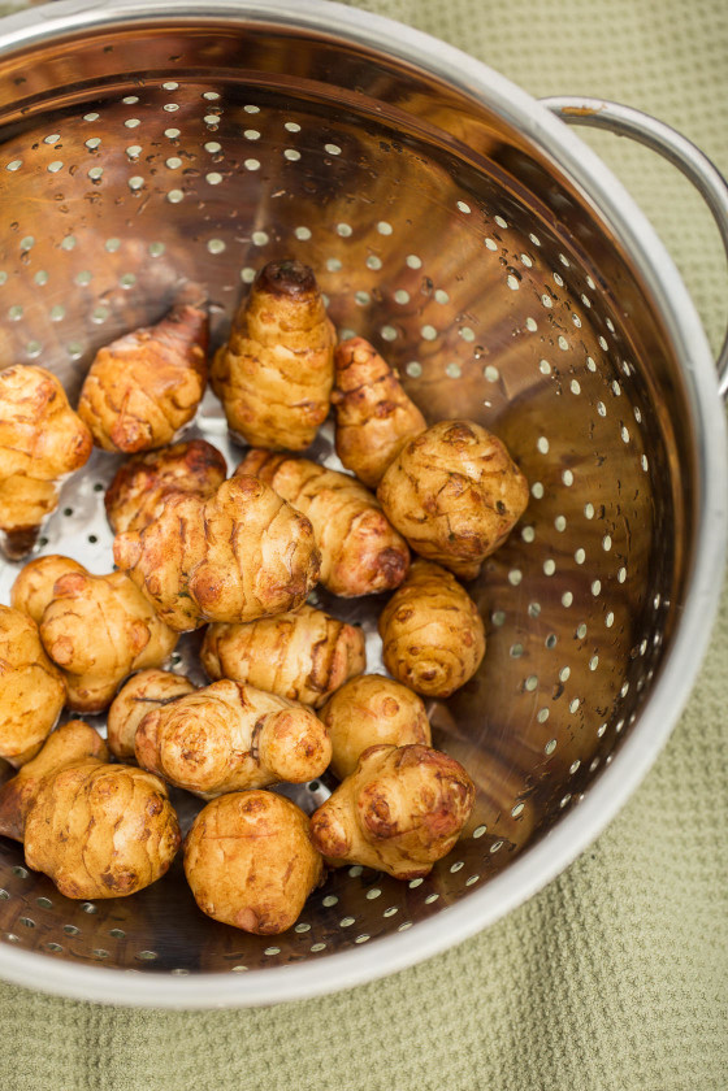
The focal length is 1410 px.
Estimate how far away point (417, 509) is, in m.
0.424
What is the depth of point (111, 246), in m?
0.451
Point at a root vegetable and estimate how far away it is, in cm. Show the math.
Location: (221, 557)
Edge pixels: (120, 568), (315, 547)
Span in pixels = √((315 − 120)² + (568 − 547)²) = 196 px
Real span ≈ 5.6 cm
Depth = focal length × real span ÷ span in pixels = 1410 × 5.6 ÷ 196 = 40.3 cm
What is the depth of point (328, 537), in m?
0.435
